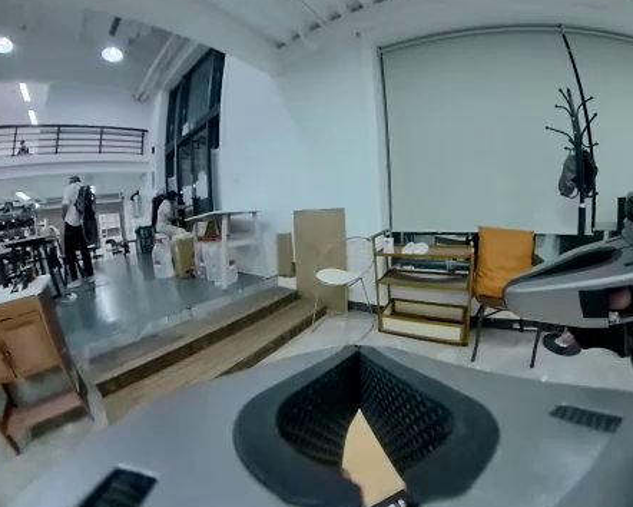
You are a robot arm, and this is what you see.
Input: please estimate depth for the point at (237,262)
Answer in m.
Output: 2.77 m.
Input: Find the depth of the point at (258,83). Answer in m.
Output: 2.36 m.
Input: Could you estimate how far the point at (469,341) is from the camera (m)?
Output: 1.27 m.
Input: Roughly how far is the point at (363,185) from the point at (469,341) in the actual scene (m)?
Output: 1.53 m.
